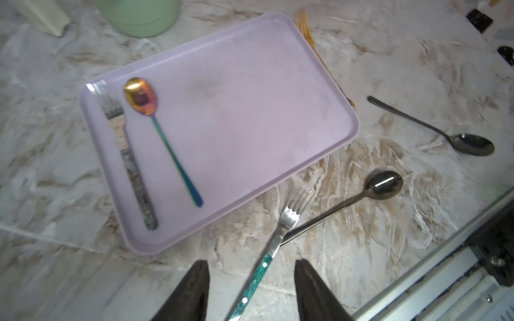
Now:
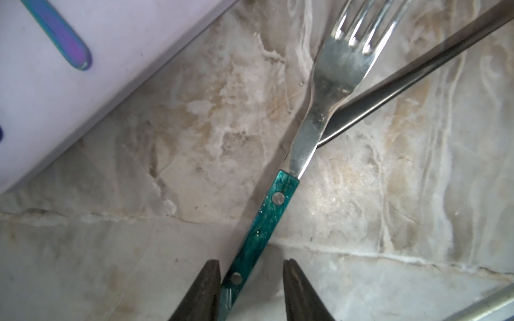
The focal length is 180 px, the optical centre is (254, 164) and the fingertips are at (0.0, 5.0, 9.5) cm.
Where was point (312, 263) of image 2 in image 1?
[277, 298]
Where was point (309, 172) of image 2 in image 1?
[276, 255]
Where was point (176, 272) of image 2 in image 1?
[216, 299]
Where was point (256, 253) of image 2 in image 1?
[253, 289]
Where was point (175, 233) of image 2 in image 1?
[219, 278]
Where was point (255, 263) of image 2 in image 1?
[253, 294]
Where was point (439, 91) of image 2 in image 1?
[320, 230]
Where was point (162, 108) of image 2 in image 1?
[224, 224]
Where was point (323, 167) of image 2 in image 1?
[282, 254]
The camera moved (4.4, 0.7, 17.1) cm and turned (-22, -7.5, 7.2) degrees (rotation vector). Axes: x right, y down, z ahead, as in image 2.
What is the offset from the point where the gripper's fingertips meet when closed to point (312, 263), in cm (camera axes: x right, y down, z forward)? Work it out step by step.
In image 1: (277, 298)
Lens distortion: small, but non-square pixels can throw off triangulation
Depth ≈ 10.0 cm
Right of the camera ≈ 3.2 cm
Down from the camera ≈ 5.2 cm
Offset = (right, down, depth) - fingertips = (3.2, 5.2, 10.0) - (0.0, 5.0, 9.5) = (3.2, 0.2, 0.5) cm
Between the fingers? maybe
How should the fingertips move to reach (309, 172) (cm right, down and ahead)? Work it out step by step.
In image 1: (276, 255)
Lens distortion: small
Corrected for the turn = (276, 255) rotated by (22, 7.5, -7.2) degrees = (303, 176)
Disparity in x = 303 - 309 = -6 px, too small to triangulate
Depth ≈ 9.4 cm
Right of the camera = (x - centre x) * depth / focal length = (309 - 254) * 9.4 / 180 = 2.9 cm
Down from the camera = (y - centre y) * depth / focal length = (172 - 164) * 9.4 / 180 = 0.4 cm
Offset = (right, down, depth) - fingertips = (2.9, 0.4, 9.4) - (0.0, 5.0, 9.5) = (2.9, -4.6, -0.1) cm
Between the fingers? no
